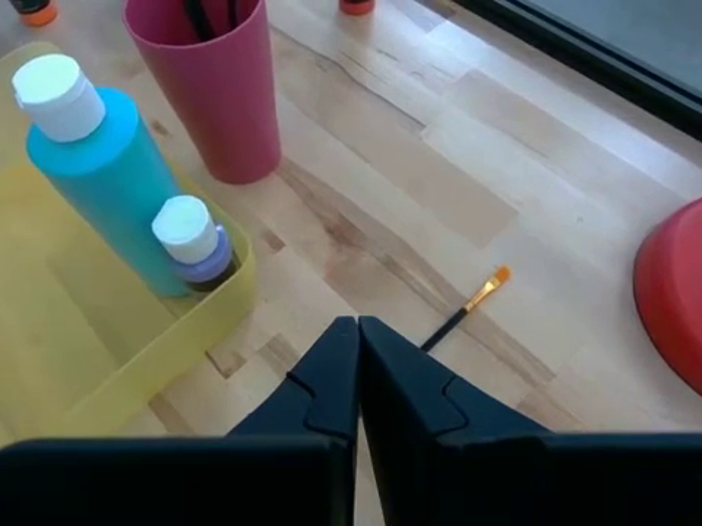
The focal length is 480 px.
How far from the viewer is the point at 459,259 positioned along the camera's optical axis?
31.8 centimetres

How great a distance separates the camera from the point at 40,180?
35.2 cm

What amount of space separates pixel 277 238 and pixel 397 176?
9.8 centimetres

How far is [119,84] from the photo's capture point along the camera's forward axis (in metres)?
0.394

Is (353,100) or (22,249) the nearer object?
(22,249)

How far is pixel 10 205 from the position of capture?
1.119ft

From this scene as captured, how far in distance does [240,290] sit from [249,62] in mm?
124

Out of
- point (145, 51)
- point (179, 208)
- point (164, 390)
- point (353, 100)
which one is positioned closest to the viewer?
point (179, 208)

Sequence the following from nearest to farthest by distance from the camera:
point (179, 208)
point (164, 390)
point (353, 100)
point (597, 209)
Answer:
point (179, 208) < point (164, 390) < point (597, 209) < point (353, 100)

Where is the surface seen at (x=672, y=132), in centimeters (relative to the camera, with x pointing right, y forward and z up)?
(23.5, 36.1, 9.6)

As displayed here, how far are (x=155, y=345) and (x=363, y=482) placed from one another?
133 mm

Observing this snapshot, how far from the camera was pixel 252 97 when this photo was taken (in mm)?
276

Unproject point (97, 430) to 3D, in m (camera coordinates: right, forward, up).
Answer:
(-0.138, 0.250, -0.091)

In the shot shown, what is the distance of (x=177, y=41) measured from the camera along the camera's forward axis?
282 millimetres

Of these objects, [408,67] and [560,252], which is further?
[408,67]

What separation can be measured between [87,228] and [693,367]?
39.2 centimetres

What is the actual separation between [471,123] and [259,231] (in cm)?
18.1

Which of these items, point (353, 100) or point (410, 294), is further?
point (353, 100)

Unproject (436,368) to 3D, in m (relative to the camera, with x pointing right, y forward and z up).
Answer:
(0.014, 0.080, -0.018)

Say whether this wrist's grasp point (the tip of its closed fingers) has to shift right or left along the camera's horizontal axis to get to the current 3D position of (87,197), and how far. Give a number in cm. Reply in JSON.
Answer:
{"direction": "left", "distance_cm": 11.8}

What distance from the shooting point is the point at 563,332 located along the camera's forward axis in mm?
296

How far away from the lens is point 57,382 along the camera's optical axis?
28.3 cm

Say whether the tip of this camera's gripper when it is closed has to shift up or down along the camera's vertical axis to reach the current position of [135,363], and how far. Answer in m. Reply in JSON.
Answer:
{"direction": "down", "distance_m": 0.031}

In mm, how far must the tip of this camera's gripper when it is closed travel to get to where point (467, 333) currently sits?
199

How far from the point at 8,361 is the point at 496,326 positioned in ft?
1.012

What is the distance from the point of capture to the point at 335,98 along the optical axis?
1.252 ft

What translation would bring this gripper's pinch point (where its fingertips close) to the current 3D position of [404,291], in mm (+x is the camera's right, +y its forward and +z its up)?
(30, 198, -1)
